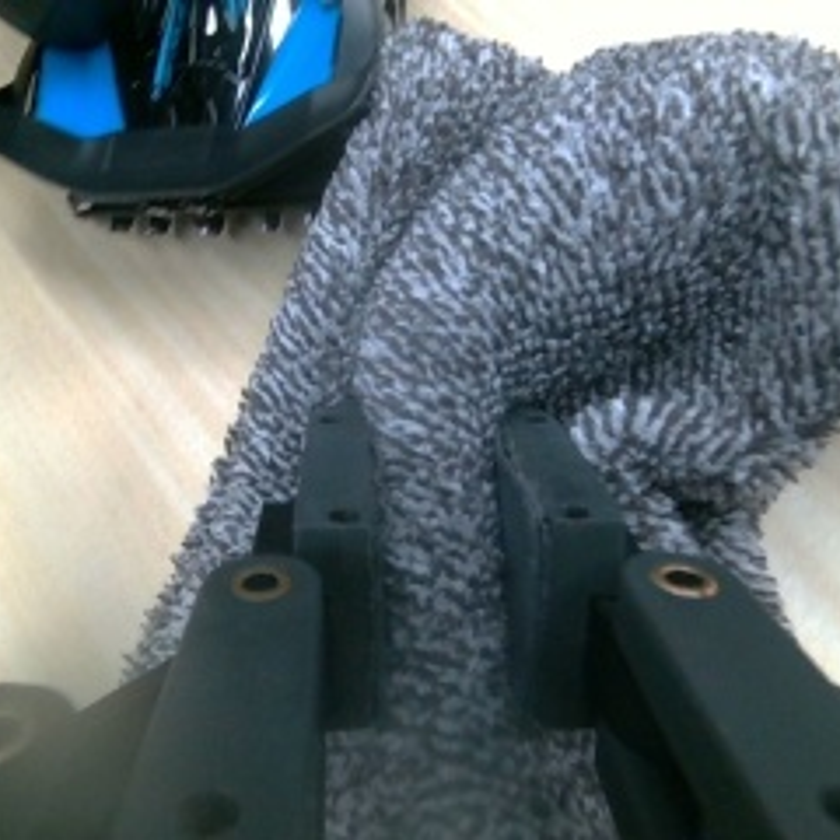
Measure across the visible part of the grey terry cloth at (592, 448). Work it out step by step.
Actual span ≈ 7.4 cm
Edges: (312, 224), (774, 594)
Apparent span = sqrt((774 - 312)^2 + (594 - 224)^2) = 592 px
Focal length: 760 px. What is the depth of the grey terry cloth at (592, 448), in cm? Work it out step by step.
Distance = focal length * actual span / apparent span = 760 * 7.4 / 592 = 9.5 cm
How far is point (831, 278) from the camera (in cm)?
8.3
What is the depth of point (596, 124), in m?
0.088
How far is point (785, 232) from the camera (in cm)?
8.4
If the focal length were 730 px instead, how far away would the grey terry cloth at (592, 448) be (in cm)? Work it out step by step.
Distance = focal length * actual span / apparent span = 730 * 7.4 / 592 = 9.1 cm
